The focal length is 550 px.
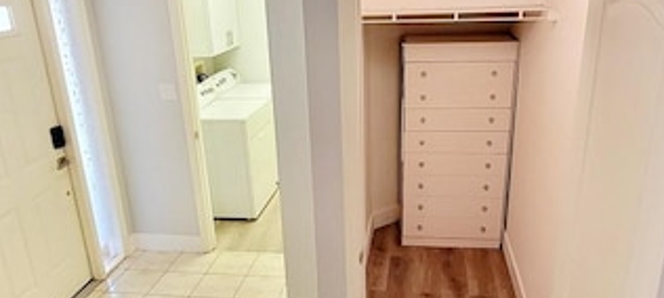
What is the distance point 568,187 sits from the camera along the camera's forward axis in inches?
71.9

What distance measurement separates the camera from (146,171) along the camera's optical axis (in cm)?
377

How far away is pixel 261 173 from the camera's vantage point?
15.0 ft

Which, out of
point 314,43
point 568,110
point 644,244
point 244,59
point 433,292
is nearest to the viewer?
point 644,244

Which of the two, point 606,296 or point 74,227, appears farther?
point 74,227

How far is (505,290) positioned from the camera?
3.45m

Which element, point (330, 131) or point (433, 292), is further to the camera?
point (433, 292)

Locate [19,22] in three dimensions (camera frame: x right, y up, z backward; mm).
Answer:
(-1681, 680, -2947)

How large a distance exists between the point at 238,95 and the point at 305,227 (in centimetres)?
322

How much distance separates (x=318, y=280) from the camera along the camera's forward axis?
6.69ft

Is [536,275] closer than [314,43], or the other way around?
[314,43]

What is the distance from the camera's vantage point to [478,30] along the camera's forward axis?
3976 millimetres

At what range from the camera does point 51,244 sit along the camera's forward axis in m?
3.19

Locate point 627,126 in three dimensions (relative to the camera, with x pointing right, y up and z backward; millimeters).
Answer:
(685, 49, -1300)

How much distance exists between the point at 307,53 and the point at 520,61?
222 centimetres

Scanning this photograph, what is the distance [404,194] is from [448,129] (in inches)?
22.7

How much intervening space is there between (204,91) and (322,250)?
120 inches

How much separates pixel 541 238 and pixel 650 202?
179cm

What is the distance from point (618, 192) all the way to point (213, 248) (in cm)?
312

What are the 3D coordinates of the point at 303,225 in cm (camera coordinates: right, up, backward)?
(-11, -28, -201)

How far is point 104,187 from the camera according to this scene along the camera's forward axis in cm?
370

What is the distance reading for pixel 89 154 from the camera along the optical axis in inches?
143

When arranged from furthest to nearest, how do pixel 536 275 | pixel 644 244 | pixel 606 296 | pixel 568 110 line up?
pixel 536 275 → pixel 568 110 → pixel 606 296 → pixel 644 244
